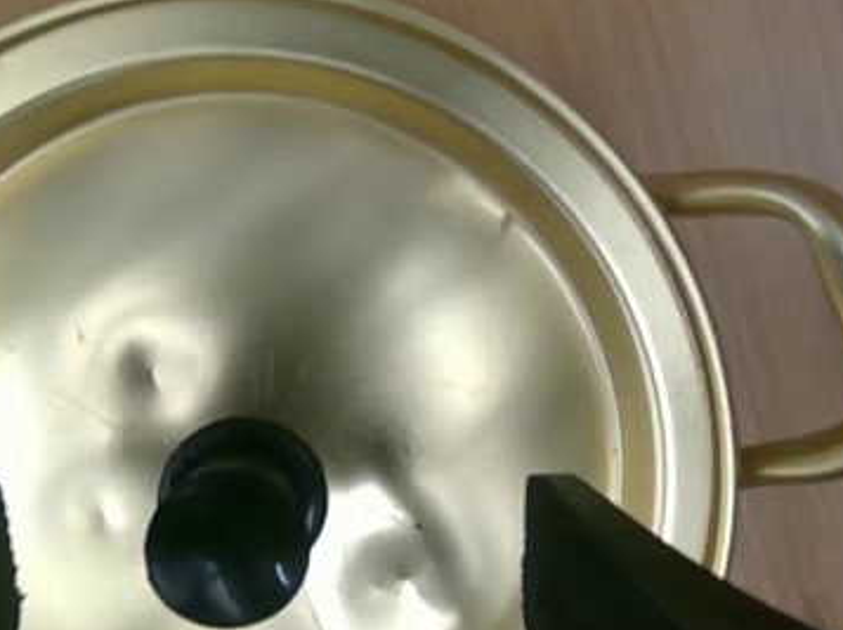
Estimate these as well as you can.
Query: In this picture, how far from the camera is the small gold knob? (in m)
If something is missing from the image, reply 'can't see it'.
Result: can't see it
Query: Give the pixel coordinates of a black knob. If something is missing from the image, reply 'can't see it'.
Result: (237,520)
